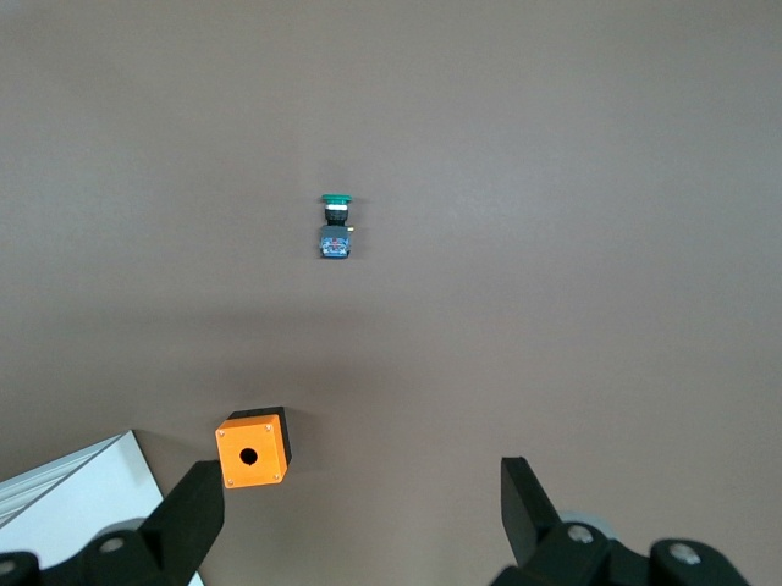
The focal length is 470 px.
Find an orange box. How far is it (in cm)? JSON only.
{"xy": [253, 446], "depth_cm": 58.9}
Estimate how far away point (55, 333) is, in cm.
63.2
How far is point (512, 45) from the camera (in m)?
0.586
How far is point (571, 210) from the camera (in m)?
0.611
